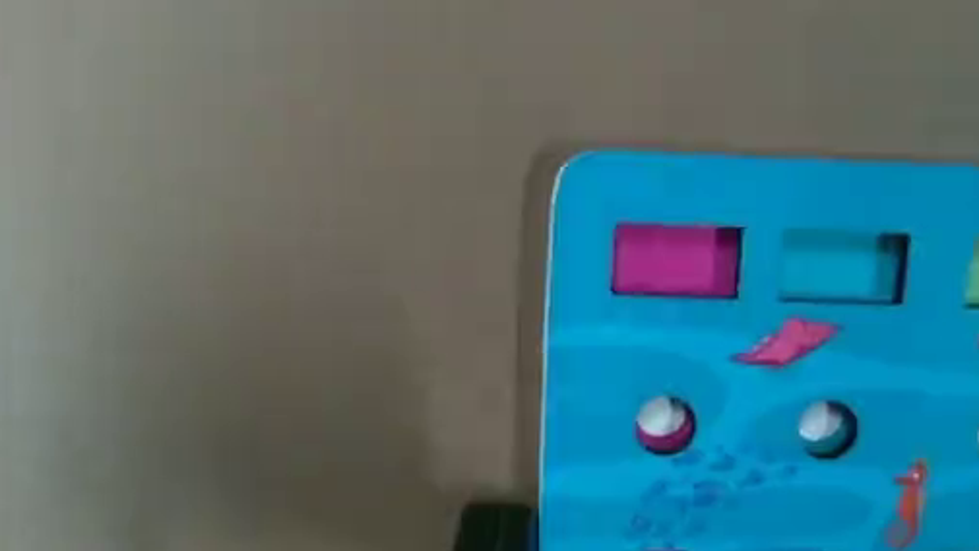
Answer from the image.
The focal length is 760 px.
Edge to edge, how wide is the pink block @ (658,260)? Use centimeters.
1.3 centimeters
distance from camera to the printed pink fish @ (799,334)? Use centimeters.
14.3 centimeters
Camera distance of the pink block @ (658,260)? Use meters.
0.142 meters
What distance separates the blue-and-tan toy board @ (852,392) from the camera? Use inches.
5.7 inches
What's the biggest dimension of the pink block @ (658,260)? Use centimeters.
2.4 centimeters
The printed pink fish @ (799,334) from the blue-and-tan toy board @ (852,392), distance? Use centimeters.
1.6 centimeters
